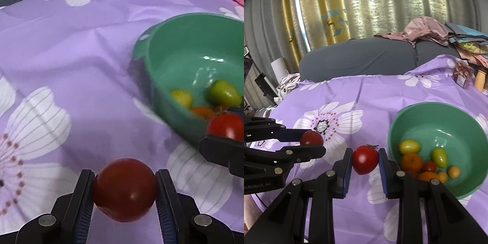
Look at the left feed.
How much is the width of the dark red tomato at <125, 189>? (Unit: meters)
The dark red tomato at <125, 189>: about 0.029 m.
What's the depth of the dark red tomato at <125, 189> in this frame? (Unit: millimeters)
Around 101 mm.
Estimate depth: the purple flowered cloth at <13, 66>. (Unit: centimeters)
The purple flowered cloth at <13, 66> sits about 32.2 cm away.
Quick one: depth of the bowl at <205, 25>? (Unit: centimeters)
That's 30.6 cm.
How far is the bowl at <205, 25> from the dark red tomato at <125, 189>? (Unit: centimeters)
approx 28.3 cm
